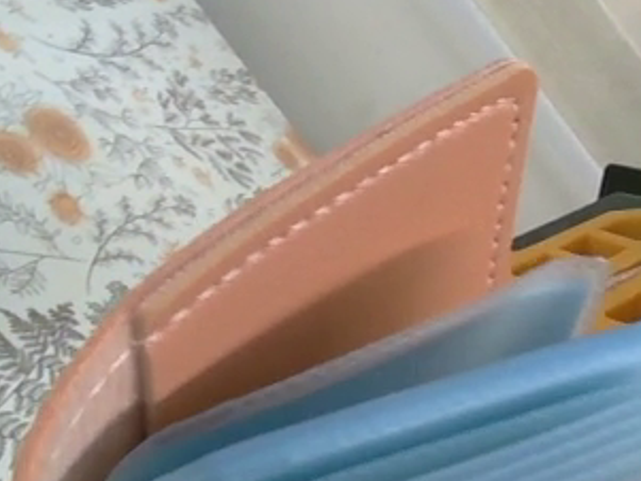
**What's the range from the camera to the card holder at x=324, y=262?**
approximately 93 millimeters

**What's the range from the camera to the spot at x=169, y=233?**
approximately 508 millimeters

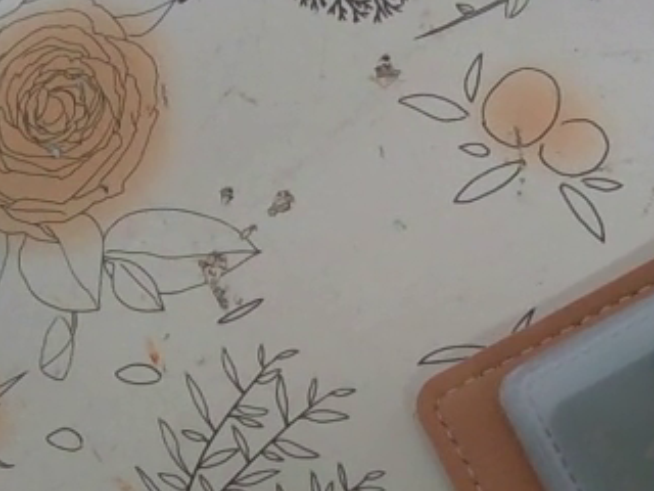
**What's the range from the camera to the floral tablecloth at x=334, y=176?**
approximately 126 millimeters

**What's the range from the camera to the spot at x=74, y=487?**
approximately 125 millimeters

